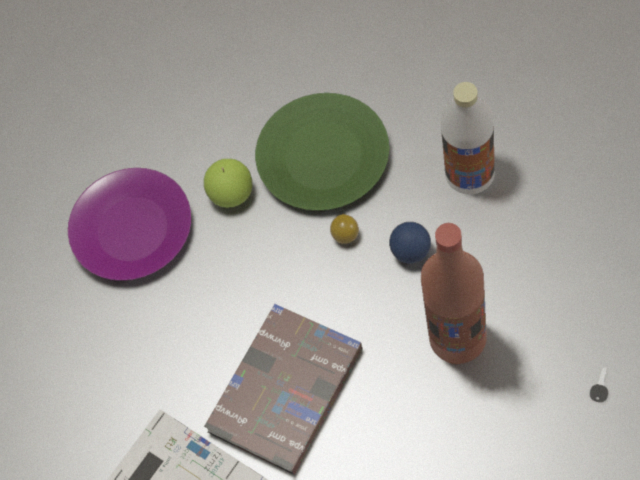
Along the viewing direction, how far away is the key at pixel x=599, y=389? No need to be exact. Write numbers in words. one hundred seventy-seven centimetres
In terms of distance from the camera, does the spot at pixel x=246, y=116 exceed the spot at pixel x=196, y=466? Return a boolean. true
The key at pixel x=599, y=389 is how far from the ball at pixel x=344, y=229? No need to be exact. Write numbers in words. forty centimetres
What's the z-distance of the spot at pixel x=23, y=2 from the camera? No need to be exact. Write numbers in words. two hundred seventeen centimetres
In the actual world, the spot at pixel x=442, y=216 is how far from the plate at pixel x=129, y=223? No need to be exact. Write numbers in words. forty-four centimetres
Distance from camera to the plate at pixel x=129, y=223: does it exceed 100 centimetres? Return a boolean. true
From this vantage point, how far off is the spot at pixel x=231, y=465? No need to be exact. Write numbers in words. one hundred seventy-six centimetres
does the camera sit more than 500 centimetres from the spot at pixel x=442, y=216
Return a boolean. false
